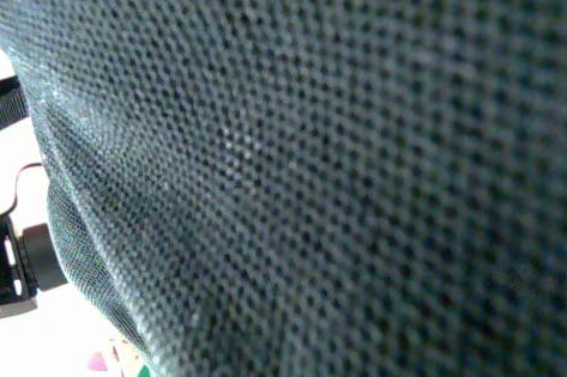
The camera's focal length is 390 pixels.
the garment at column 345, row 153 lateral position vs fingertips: Right by 1.3 cm
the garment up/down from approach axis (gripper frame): Up by 5.4 cm
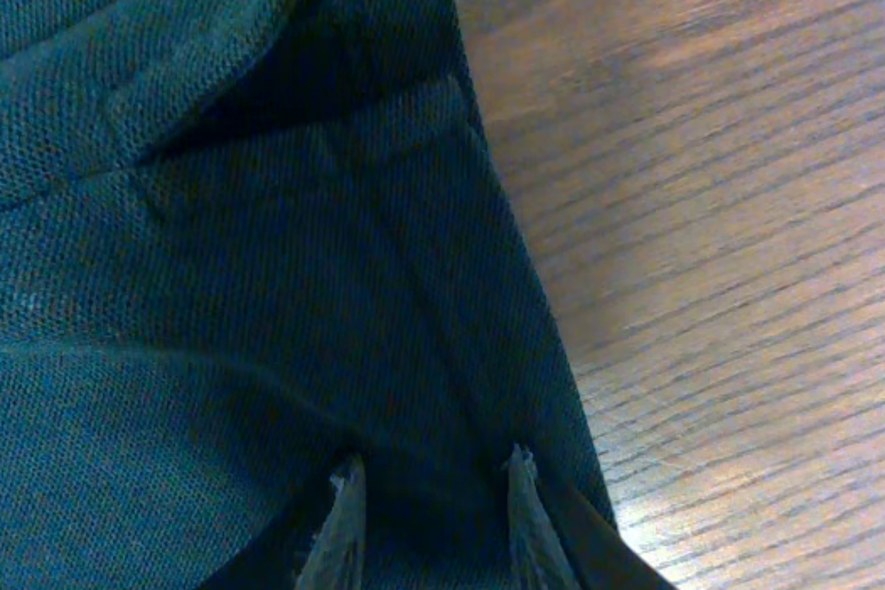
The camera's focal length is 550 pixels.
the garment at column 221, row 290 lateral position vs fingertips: Left by 3.5 cm
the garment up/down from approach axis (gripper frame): Up by 3.3 cm
